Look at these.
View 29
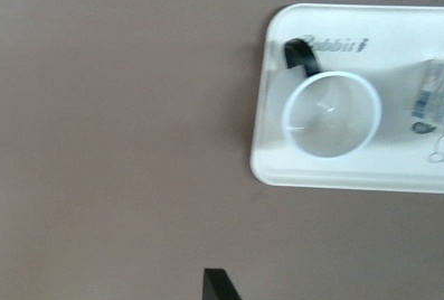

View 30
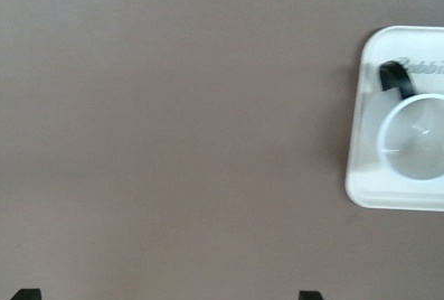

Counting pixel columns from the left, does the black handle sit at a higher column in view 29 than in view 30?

no

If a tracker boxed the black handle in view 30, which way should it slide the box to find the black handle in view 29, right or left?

left

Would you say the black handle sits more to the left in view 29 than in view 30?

yes

